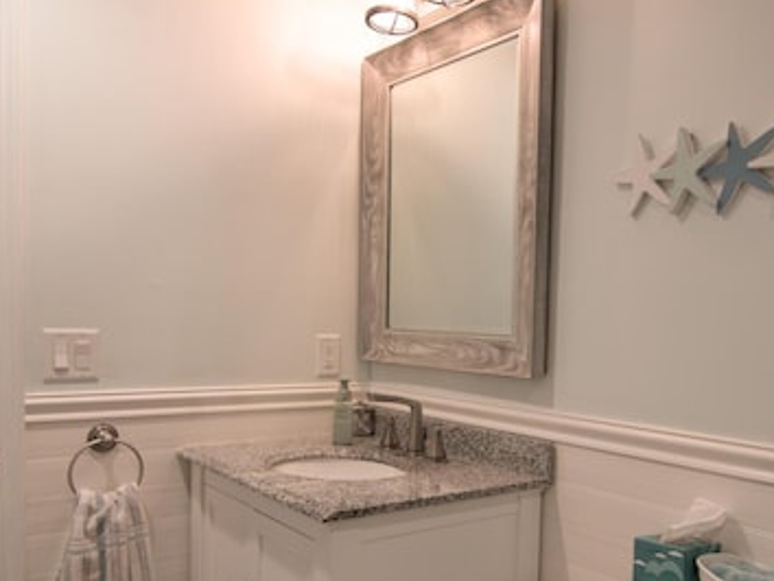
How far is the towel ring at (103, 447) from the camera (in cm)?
180.3
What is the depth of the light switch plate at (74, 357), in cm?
175.6
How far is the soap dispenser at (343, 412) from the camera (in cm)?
208.8
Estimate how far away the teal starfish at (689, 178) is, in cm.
138.6
